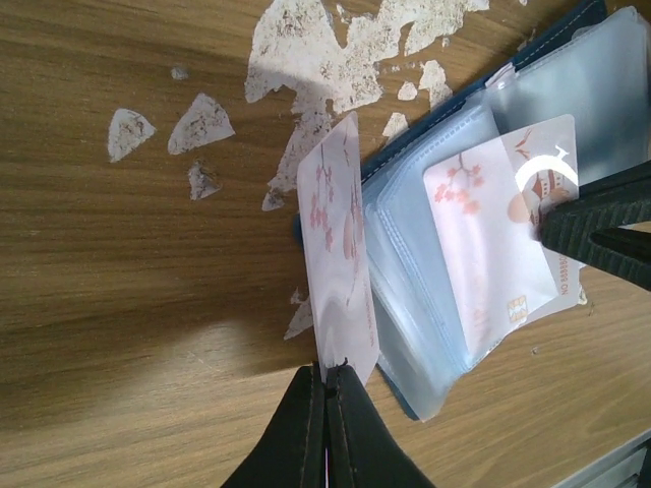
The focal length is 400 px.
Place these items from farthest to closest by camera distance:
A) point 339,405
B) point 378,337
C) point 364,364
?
point 378,337, point 364,364, point 339,405

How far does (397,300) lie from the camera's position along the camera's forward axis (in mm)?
135

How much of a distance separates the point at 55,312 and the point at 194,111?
58 mm

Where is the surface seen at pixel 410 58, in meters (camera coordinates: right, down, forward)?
(0.027, -0.060, 0.126)

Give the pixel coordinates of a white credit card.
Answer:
[336, 244]

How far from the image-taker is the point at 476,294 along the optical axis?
0.494 ft

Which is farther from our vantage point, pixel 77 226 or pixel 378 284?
pixel 378 284

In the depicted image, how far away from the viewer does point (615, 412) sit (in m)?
0.279

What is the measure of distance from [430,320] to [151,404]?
95mm

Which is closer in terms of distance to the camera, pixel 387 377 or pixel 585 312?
pixel 387 377

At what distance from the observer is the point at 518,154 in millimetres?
137

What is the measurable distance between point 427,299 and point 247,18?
10.3 centimetres

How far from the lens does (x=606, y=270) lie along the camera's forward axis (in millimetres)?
145

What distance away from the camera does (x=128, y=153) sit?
93 millimetres

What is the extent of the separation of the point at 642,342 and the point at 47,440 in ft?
1.108

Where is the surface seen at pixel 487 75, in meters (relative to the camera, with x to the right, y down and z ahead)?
(0.059, -0.062, 0.142)

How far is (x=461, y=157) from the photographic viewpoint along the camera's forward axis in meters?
0.130

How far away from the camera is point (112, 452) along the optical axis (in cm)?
10.8
